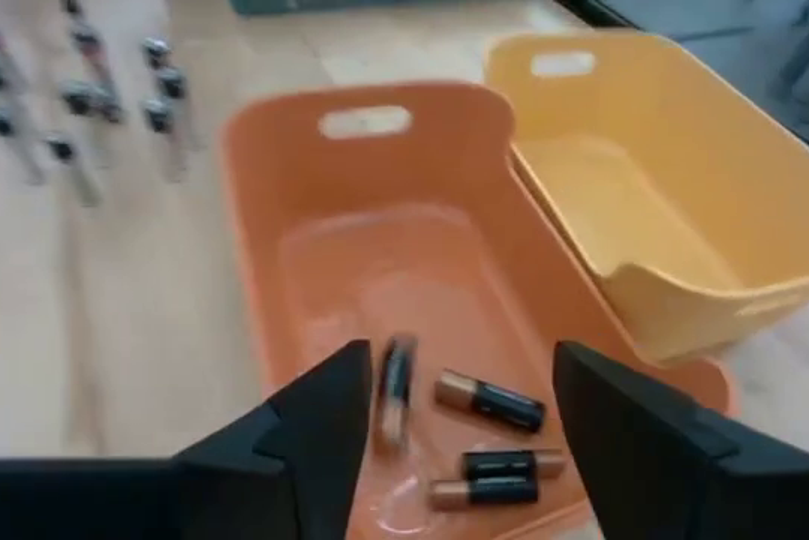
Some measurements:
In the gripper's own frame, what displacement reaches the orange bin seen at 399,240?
Left: 0.9 inches, then down: 1.0 inches, then forward: 6.7 inches
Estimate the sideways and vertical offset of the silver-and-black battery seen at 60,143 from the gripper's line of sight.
Left: 7.6 inches, then up: 1.2 inches
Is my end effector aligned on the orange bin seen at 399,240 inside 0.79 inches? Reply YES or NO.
NO
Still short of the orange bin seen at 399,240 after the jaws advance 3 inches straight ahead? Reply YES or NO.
YES
